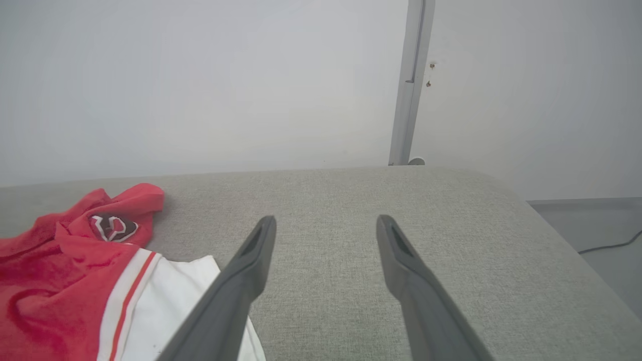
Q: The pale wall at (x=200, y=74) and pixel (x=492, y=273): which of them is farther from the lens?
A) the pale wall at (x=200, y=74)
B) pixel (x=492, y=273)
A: A)
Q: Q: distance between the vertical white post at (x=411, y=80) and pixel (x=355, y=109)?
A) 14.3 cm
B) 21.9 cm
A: A)
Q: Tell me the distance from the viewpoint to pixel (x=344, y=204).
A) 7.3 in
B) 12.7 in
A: B)
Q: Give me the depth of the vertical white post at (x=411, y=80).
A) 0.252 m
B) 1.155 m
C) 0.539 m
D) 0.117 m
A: C)
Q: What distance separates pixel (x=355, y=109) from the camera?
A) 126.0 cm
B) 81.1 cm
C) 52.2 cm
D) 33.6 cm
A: C)
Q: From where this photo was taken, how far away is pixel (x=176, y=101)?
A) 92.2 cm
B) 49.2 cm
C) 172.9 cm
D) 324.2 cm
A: B)
